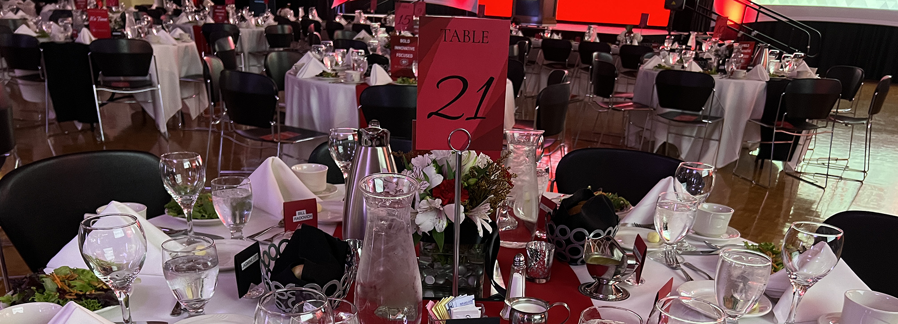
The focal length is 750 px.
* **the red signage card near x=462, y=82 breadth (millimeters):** 112
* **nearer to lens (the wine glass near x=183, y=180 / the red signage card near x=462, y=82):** red signage card
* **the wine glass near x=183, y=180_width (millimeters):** 75
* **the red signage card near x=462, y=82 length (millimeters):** 168
